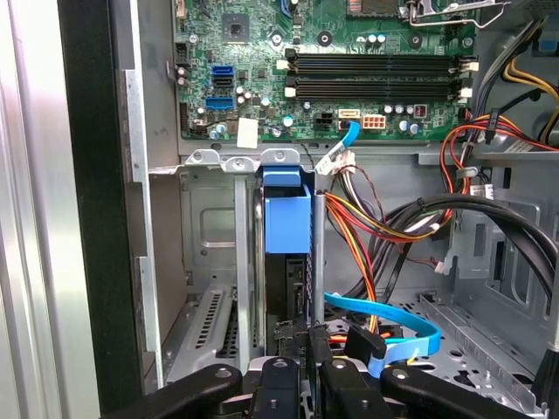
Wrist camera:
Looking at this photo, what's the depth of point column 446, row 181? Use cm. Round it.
about 29 centimetres
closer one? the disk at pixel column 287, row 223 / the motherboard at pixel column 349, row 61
the disk
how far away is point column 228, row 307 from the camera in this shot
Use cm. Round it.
about 28 centimetres
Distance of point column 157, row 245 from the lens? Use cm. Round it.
about 24 centimetres
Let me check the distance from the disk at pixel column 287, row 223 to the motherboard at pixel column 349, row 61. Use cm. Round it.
about 18 centimetres
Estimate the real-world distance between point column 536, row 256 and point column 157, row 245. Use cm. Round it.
about 24 centimetres
